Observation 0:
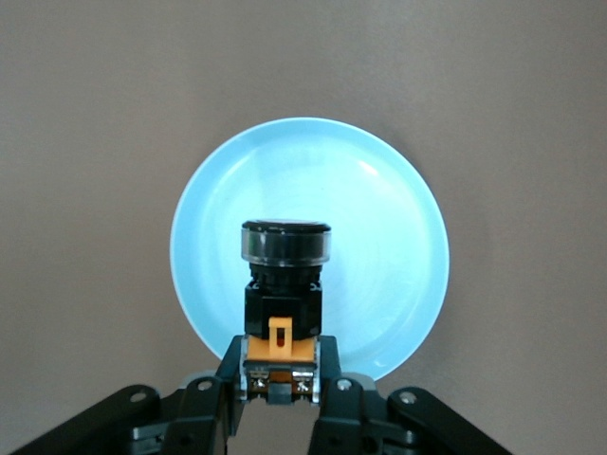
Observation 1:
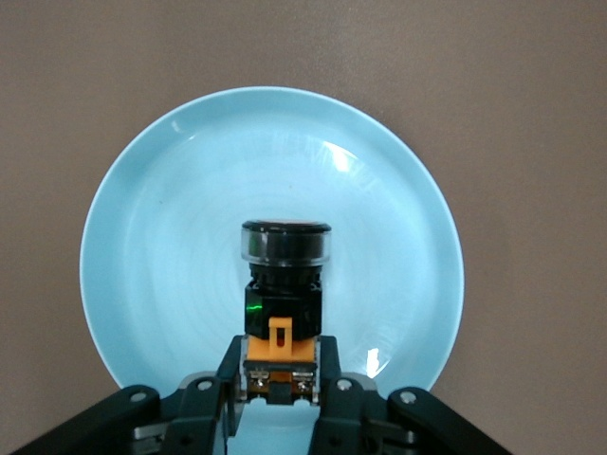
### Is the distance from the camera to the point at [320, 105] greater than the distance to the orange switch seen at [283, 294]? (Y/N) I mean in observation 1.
Y

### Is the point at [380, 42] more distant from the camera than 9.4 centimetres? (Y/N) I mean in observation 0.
Y

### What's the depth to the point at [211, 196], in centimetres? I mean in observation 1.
approximately 18.8 centimetres

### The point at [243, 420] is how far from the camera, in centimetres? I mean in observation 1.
approximately 19.6 centimetres

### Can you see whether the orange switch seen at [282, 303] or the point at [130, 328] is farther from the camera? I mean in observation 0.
the point at [130, 328]

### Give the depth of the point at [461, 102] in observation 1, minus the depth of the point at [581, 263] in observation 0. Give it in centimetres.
-5.4 centimetres

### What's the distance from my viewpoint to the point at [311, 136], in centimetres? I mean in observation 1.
approximately 17.8 centimetres

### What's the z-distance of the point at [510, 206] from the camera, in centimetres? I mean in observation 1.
approximately 18.1 centimetres

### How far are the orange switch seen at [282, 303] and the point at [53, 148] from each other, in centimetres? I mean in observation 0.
approximately 25.9 centimetres

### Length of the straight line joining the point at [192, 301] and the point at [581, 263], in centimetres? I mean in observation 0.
approximately 26.1 centimetres

